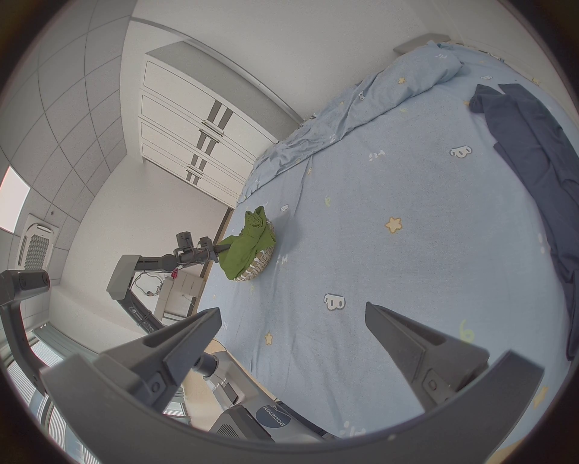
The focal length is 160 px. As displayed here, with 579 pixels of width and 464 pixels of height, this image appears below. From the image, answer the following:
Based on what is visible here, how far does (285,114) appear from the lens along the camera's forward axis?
55.68 inches

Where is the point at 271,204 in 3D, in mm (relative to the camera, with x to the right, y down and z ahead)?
(-85, -143, 782)

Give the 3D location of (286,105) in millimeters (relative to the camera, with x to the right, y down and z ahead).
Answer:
(-26, -1322, 1352)

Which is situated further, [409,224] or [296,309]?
[296,309]

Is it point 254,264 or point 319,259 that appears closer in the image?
point 319,259

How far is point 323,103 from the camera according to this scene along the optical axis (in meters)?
1.263

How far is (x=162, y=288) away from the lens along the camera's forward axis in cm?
241.0

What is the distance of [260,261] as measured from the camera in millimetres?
500

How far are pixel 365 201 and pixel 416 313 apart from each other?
26.9cm

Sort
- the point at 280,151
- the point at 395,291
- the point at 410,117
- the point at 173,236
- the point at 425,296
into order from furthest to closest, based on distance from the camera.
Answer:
the point at 173,236
the point at 280,151
the point at 410,117
the point at 395,291
the point at 425,296

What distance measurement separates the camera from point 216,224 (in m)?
3.555

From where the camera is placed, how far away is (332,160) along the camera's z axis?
1.817 ft

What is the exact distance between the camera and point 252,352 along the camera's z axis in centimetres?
40.3

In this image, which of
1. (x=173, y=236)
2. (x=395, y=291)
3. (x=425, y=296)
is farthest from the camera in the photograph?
(x=173, y=236)

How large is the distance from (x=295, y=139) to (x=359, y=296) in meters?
0.905

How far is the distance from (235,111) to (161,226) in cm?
293.9

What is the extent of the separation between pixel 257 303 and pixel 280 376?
0.243 metres

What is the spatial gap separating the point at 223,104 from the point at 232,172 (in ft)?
2.772

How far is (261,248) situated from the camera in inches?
19.09

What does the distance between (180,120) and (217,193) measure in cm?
123.6

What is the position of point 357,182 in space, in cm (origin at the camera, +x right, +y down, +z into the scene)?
(19.5, -14.2, 40.8)

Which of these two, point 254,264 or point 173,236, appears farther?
point 173,236

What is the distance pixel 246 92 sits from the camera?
1.126 m
